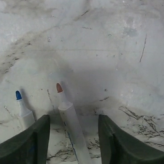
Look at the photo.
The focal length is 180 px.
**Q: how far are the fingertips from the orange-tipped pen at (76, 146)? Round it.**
Roughly 3 centimetres.

